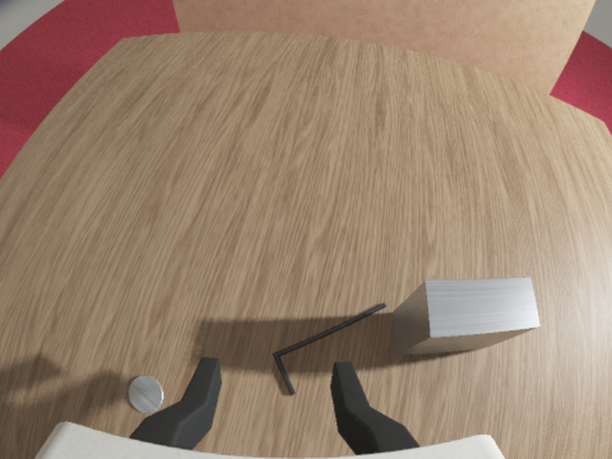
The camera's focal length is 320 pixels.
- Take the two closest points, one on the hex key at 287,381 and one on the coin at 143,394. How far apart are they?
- 68 mm
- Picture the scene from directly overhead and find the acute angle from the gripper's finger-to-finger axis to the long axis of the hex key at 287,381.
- 24°
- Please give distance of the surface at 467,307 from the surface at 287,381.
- 98 mm
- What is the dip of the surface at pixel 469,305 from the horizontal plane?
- 0°
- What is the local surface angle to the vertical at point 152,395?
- 90°
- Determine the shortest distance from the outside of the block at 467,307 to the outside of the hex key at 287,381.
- 5 mm
